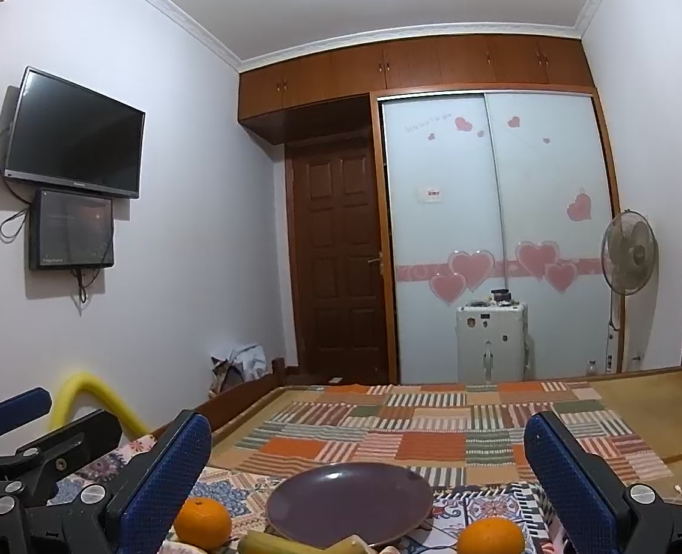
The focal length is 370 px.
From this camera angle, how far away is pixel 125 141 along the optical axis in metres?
1.41

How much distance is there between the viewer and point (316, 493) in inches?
16.20

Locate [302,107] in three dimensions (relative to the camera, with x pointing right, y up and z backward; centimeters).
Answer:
(-28.4, 121.1, -245.5)

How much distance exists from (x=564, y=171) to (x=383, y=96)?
4.139ft

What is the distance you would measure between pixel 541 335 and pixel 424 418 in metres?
1.34

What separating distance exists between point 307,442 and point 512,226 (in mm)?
1765

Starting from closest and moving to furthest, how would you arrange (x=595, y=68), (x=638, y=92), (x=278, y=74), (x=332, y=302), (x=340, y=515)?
1. (x=340, y=515)
2. (x=638, y=92)
3. (x=595, y=68)
4. (x=278, y=74)
5. (x=332, y=302)

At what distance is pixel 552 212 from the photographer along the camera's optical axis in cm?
200.0

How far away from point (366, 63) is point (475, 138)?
0.92 m

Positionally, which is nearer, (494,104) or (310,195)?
(494,104)

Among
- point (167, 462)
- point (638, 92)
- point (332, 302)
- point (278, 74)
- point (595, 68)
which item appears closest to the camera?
point (167, 462)

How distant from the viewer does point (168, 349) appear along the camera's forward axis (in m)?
1.74

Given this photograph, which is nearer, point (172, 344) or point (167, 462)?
point (167, 462)

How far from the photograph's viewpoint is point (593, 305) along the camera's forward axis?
191.3 centimetres

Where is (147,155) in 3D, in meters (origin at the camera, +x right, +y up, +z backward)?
(-0.996, 0.641, -1.663)

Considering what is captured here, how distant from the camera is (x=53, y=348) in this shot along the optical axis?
3.504 feet

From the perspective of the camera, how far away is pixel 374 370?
9.614 feet

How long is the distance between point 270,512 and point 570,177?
7.823 feet

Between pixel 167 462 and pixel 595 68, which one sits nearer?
pixel 167 462

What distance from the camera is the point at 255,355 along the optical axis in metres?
2.16

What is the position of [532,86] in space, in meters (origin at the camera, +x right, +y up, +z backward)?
(1.227, 1.301, -1.986)

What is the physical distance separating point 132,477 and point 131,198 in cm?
182.3

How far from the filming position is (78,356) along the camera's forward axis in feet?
3.89
